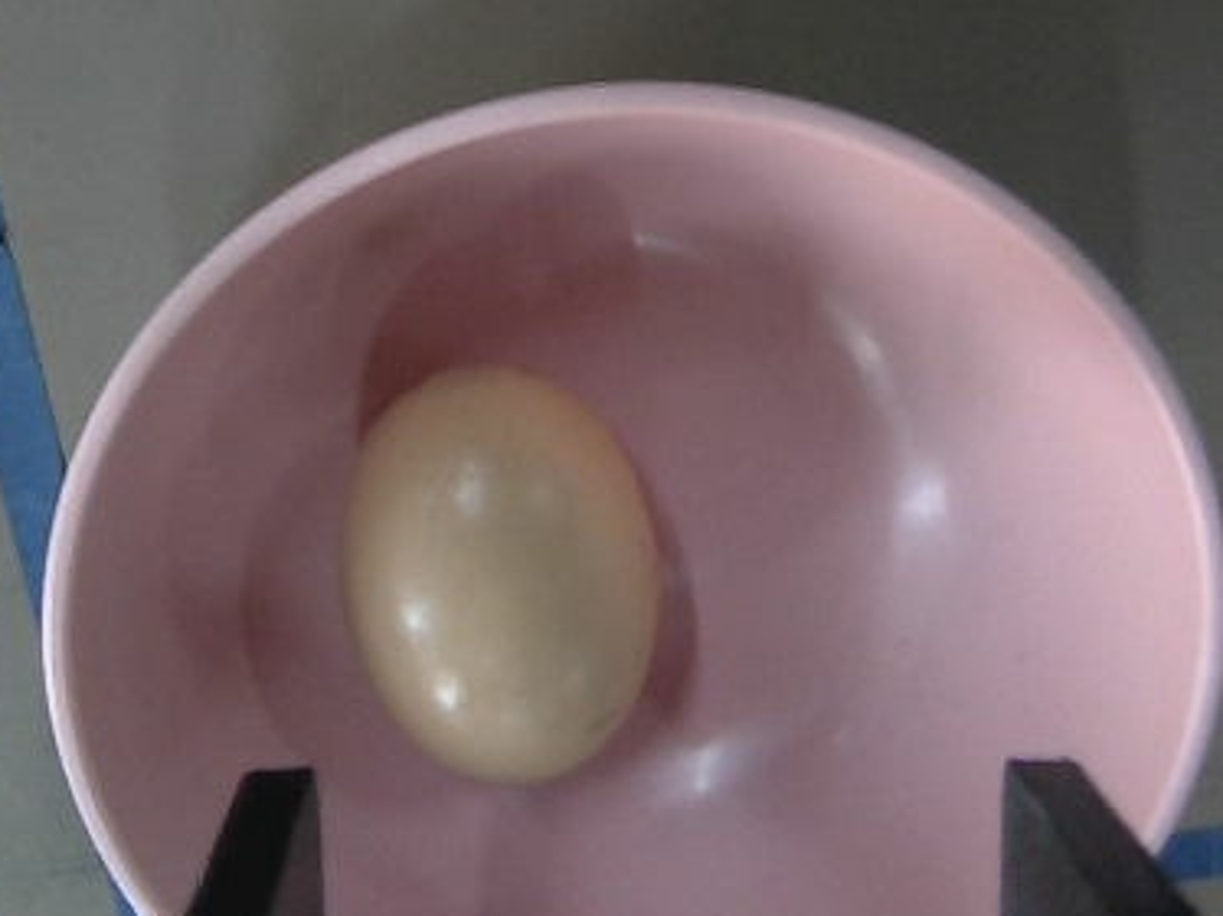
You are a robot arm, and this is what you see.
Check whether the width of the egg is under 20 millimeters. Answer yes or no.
No.

